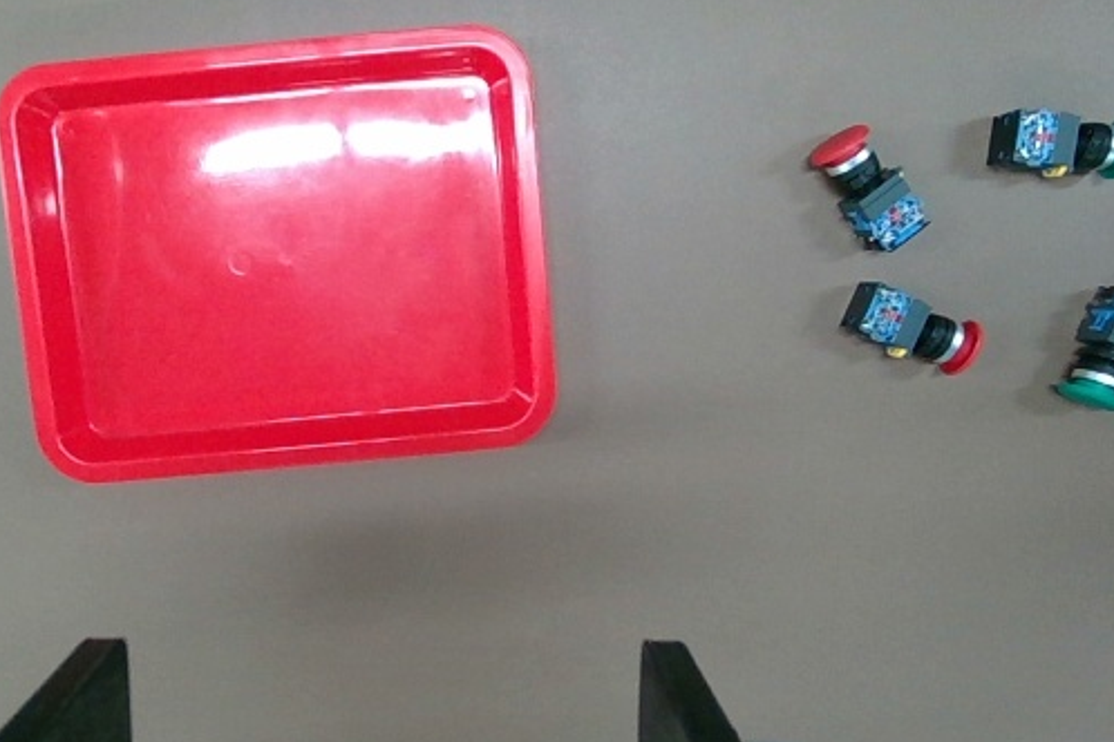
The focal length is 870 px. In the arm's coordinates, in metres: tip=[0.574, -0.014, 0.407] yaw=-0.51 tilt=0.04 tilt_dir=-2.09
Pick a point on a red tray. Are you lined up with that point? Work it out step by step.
Red tray: at (278, 244)
Spot straight below the gripper: (426, 348)
Offset right in the image: about -0.095 m
Offset up in the image: about 0.070 m
Image right, in the arm's axes = (cos(yaw), sin(yaw)) = (cos(-0.51), sin(-0.51)) = (0.873, -0.488)
Image up, in the arm's axes = (-sin(yaw), cos(yaw)) = (0.488, 0.873)
Move = offset right * image right + offset up * image up = -0.095 * (0.873, -0.488) + 0.070 * (0.488, 0.873) = (-0.049, 0.107) m
New position = tip + move = (0.574, -0.014) + (-0.049, 0.107) = (0.525, 0.093) m
Distance to move = sqrt((-0.049)^2 + 0.107^2) = 0.118 m
Lined up (within 0.02 m)? 0.118 >= 0.02, so no
